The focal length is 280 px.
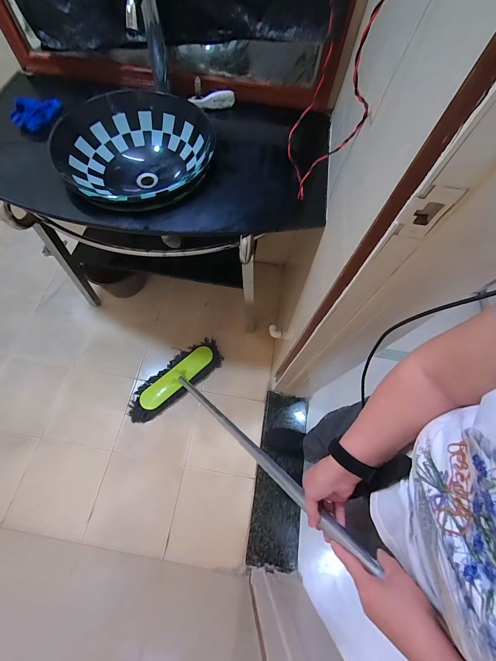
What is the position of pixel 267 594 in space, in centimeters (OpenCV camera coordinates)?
(5.5, 75.5, 84.0)

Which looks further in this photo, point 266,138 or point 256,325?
point 256,325

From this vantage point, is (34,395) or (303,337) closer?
(303,337)

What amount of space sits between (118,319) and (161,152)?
2.920 ft

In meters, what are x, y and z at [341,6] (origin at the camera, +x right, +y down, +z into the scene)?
(0.195, -0.677, 0.547)

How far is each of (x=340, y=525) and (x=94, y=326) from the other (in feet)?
4.37

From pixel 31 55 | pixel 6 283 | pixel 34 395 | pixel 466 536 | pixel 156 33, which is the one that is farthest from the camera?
pixel 6 283

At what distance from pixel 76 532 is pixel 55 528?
8.7cm

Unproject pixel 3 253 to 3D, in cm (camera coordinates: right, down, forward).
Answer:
(-131.9, -41.9, 144.9)

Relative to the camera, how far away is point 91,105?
2.237 ft

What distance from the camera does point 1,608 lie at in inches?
27.72

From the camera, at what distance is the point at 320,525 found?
45.8cm

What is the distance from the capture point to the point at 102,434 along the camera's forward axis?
1.17 m

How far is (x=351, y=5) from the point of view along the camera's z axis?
0.55 metres

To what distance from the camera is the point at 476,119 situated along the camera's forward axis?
21.3 centimetres

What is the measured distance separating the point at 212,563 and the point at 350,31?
1634 millimetres

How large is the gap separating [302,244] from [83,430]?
1.24 meters

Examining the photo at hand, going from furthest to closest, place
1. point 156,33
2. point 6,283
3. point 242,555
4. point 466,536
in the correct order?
point 6,283 → point 242,555 → point 156,33 → point 466,536

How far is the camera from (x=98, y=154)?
73.9 cm

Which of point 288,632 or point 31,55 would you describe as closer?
point 288,632

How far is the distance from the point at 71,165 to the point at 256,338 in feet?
3.22

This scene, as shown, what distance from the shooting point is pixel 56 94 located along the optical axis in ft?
2.74

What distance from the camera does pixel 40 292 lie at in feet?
4.58
